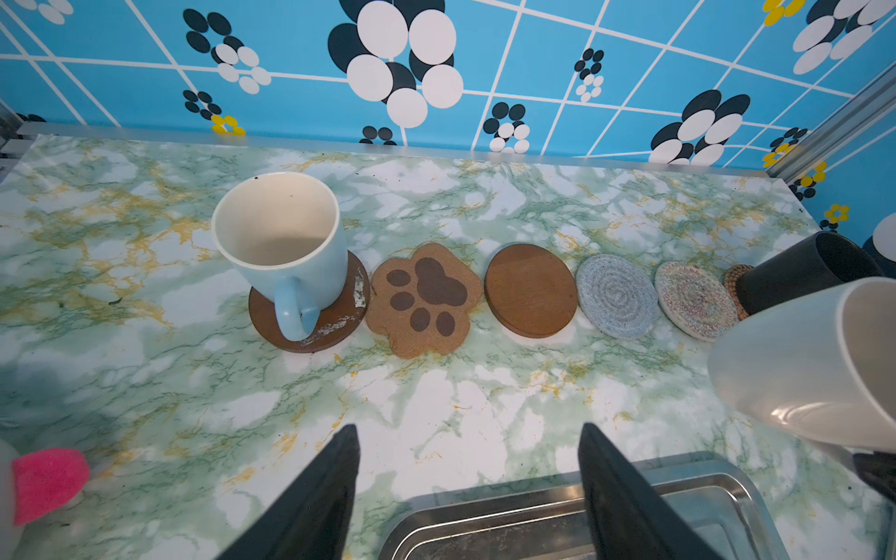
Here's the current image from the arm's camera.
Prompt: What's the distance from my viewpoint to the brown disc at <530, 283>?
(1) 0.625 m (2) 0.370 m (3) 0.218 m
Response: 2

Prompt: How far across, left or right, is the paw coaster at <427, 290> from the jaws?
(1) right 0.039 m (2) left 0.039 m
Response: 2

Prompt: I need to center on the mug at <278, 234>. Shift left or right?
(1) left (2) right
Response: 1

Prompt: Guess how far the paw coaster at <427, 290> is from the lens.
(1) 0.348 m (2) 0.179 m
Response: 1

Prompt: Sideways distance, fingertips to the brown disc at <530, 283>?
(1) right 0.080 m (2) left 0.080 m
Response: 1

Prompt: please estimate depth for the mug at <278, 234>
(1) 0.143 m (2) 0.073 m (3) 0.281 m (4) 0.037 m
Response: 3

